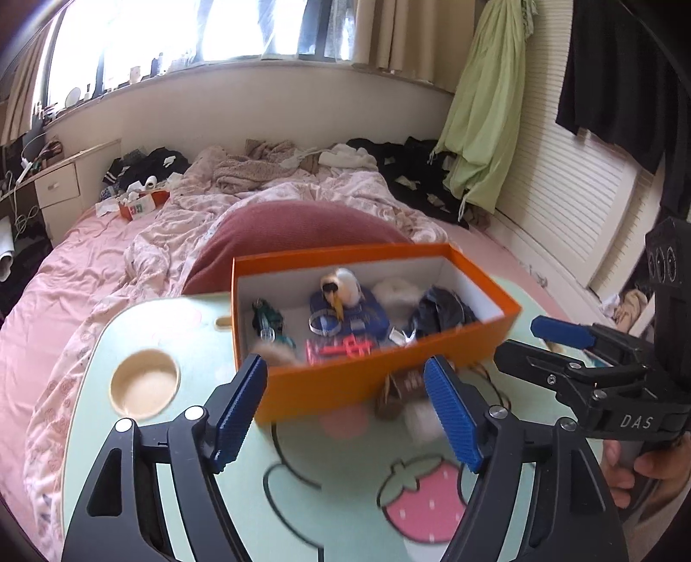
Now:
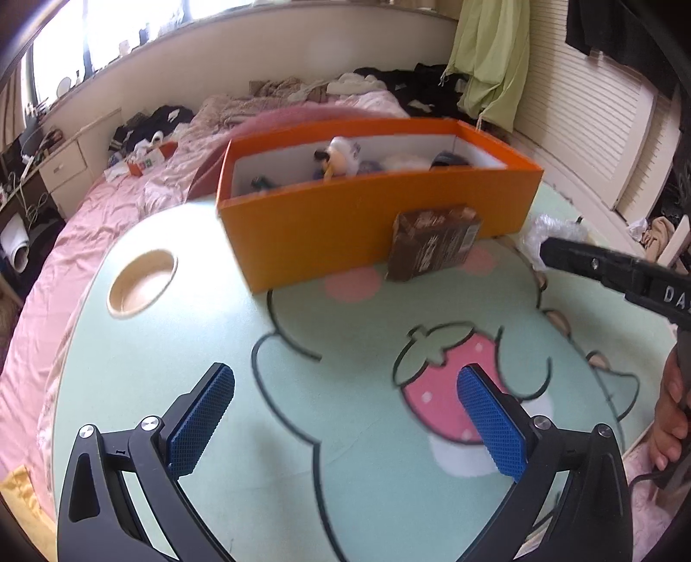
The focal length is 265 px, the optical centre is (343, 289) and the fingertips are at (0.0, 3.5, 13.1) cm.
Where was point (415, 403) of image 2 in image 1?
[394, 518]
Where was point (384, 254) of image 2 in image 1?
[373, 395]
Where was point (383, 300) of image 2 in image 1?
[370, 438]
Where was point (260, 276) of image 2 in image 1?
[265, 412]
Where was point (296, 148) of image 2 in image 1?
[299, 272]
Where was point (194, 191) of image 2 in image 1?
[191, 286]
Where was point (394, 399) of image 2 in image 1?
[379, 516]
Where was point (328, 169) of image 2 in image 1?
[335, 302]
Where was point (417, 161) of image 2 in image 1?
[407, 289]
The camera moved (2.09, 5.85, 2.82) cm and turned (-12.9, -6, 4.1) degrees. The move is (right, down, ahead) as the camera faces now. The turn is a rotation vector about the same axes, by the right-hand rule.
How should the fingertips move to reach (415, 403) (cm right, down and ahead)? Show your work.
Same point in image 1: (394, 518)
Lens distortion: too large to triangulate
Depth by eye ≈ 11.7 cm
Right of the camera ≈ 3.5 cm
Down from the camera ≈ 5.5 cm
From the fingertips = (right, down, depth) - fingertips = (3.5, 5.5, 11.7) - (0.0, 3.5, 13.1) = (3.5, 2.0, -1.4) cm
Between the fingers? maybe
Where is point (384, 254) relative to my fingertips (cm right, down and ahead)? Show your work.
Same point in image 1: (373, 395)
Lens distortion: too large to triangulate
Depth by eye ≈ 17.1 cm
Right of the camera = (x - centre x) · depth / focal length = (384 - 343) · 17.1 / 265 = 2.6 cm
Down from the camera = (y - centre y) · depth / focal length = (254 - 289) · 17.1 / 265 = -2.3 cm
From the fingertips = (right, down, depth) - fingertips = (2.6, -2.3, 17.1) - (0.0, 3.5, 13.1) = (2.6, -5.8, 4.0) cm
Between the fingers? no
